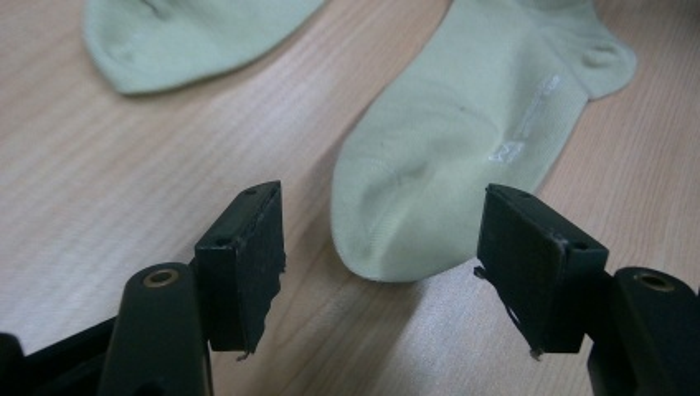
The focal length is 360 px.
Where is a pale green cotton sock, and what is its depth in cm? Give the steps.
Pixel: (464, 127)
Edges: (402, 76), (531, 189)
Span in the image = √((531 - 402)² + (189 - 76)²) = 171 px
Real span ≈ 6.8 cm
Distance = focal length · real span / span in the image = 360 · 6.8 / 171 = 14.3 cm
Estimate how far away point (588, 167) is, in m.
0.156
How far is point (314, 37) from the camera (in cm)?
15.3
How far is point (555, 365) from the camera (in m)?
0.121
